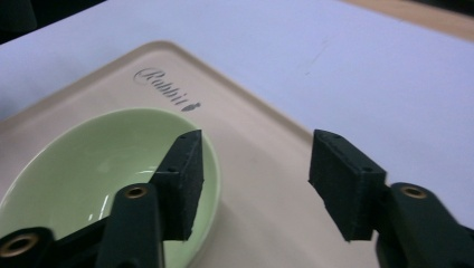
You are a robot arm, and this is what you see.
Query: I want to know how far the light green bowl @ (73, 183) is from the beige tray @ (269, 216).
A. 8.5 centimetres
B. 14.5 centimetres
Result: B. 14.5 centimetres
